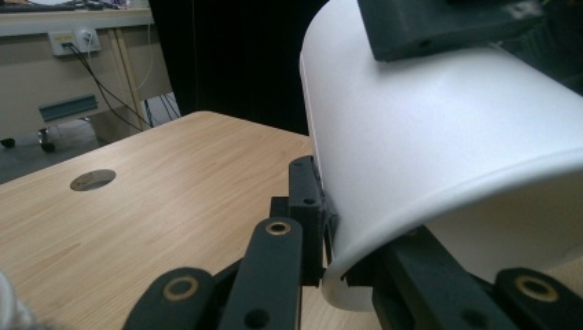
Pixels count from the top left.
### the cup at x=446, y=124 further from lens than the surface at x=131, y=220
nope

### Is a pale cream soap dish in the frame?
nope

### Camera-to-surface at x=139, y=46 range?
1413mm

